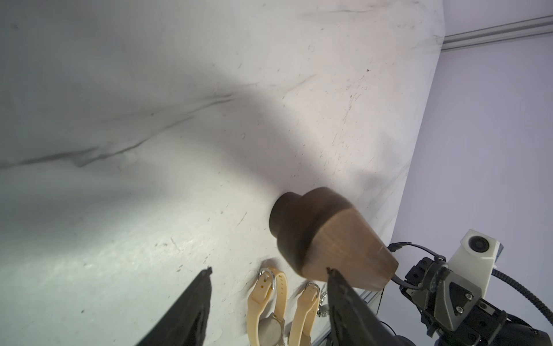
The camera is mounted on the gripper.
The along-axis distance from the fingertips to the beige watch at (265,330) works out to 5.2 cm.
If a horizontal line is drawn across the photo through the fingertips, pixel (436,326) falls below it.
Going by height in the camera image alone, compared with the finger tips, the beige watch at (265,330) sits lower.
